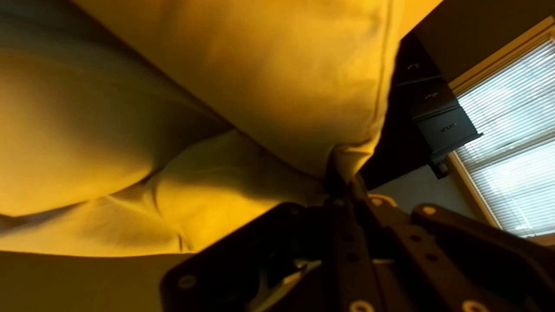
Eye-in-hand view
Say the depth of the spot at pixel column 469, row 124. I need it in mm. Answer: 2015 millimeters
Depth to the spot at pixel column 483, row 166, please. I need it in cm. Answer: 241.7 centimeters
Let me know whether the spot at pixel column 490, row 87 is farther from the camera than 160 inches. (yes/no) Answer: No
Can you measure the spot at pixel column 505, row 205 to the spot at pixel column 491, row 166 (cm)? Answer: 32.3 centimeters
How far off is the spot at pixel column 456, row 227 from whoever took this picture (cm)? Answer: 11.0 centimeters
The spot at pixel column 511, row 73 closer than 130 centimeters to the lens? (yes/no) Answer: No
